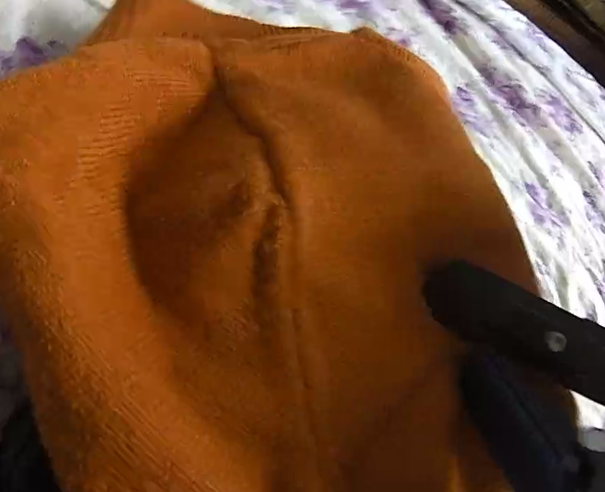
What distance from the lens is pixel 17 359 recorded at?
78mm

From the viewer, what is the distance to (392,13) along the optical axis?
26.2cm

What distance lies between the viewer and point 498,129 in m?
0.271

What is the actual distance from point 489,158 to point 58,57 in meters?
0.231

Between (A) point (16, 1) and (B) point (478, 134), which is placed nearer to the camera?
(A) point (16, 1)

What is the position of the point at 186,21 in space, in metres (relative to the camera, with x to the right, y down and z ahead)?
(-0.035, -0.069, 0.120)

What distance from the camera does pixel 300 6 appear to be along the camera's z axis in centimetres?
22.1

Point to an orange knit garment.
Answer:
[238, 303]

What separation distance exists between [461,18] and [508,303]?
272 mm

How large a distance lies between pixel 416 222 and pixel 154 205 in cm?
6.8

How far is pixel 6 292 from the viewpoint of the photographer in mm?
66

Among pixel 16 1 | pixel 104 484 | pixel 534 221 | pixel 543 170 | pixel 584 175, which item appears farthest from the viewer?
pixel 584 175

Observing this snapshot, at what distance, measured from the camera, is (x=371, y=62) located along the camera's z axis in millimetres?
129

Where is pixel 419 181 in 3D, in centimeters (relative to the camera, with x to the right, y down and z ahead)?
(3.3, -1.8, 12.2)

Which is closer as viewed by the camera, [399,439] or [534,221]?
[399,439]

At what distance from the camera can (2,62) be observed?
10.4 cm

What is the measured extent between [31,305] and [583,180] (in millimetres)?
389

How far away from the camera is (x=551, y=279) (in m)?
0.229
